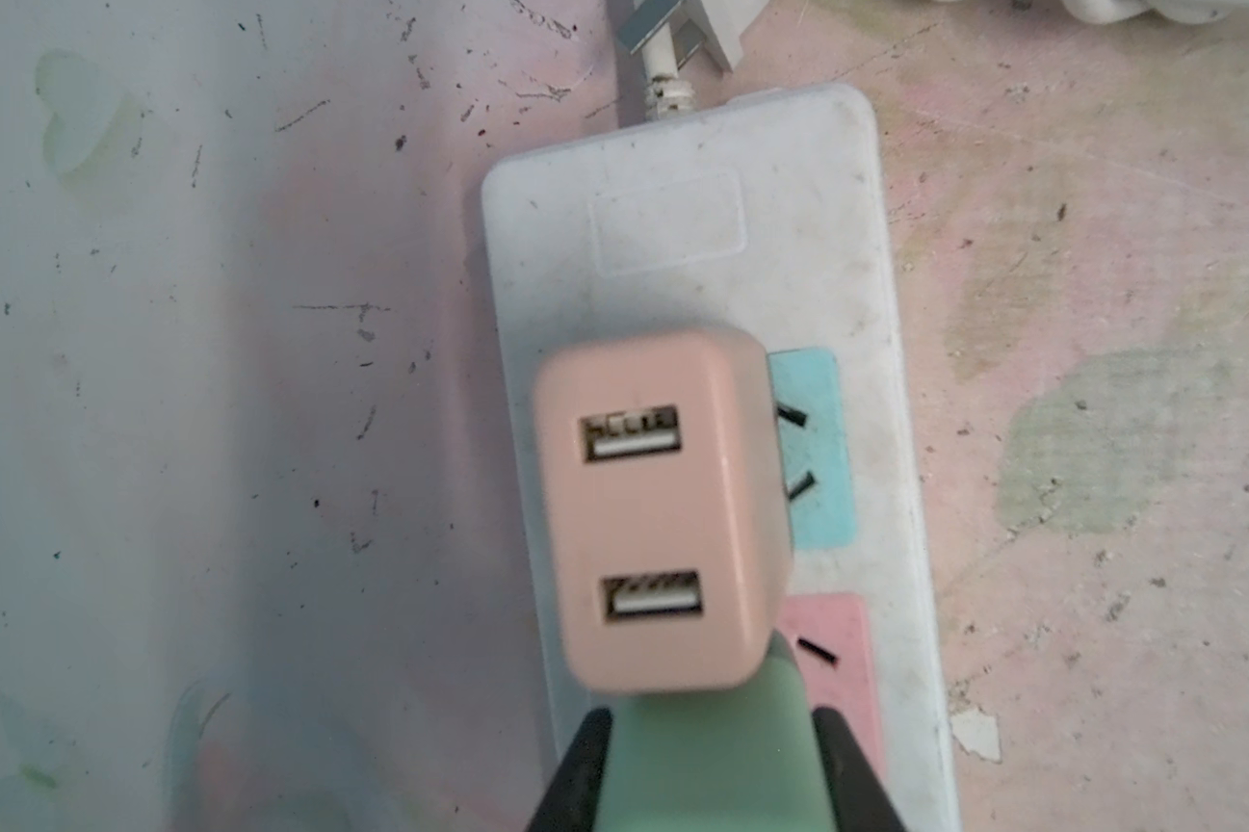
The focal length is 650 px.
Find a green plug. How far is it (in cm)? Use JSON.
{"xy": [717, 812], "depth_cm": 6.6}
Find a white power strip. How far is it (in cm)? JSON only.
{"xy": [717, 215], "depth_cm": 11.8}
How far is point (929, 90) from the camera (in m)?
0.14
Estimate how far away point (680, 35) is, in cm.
14.0
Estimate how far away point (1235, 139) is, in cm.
12.7
